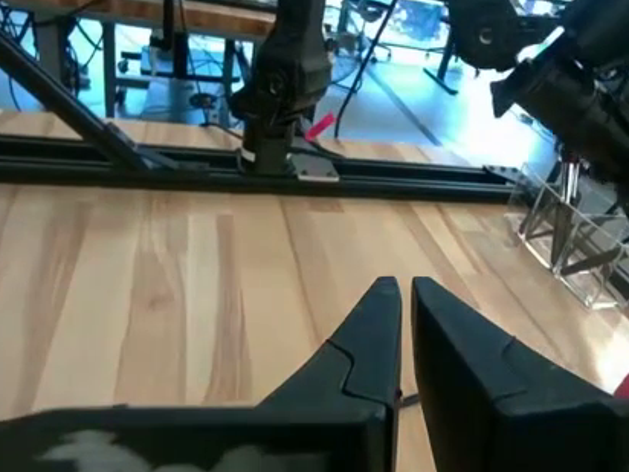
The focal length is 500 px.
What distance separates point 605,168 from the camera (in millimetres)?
410

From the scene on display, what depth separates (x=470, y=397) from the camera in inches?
2.53

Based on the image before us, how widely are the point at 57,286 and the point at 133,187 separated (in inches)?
6.38

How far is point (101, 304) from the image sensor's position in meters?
0.40

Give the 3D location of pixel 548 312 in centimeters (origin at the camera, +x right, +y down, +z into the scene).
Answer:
(23.0, 7.5, 46.8)

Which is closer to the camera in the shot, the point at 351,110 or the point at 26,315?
the point at 26,315

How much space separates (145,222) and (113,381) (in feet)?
0.63

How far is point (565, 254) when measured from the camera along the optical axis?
0.52 meters

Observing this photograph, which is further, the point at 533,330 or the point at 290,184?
the point at 290,184

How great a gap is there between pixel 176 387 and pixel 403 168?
0.42 meters

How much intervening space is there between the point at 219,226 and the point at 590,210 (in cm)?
39.9

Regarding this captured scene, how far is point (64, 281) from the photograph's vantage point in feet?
1.35

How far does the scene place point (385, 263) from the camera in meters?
0.50

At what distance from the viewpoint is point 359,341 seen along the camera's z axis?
7.5cm

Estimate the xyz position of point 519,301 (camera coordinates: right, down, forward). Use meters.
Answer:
(0.204, 0.065, 0.475)

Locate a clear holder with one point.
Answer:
(571,240)

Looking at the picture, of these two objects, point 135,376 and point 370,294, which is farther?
point 135,376

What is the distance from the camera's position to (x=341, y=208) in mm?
577
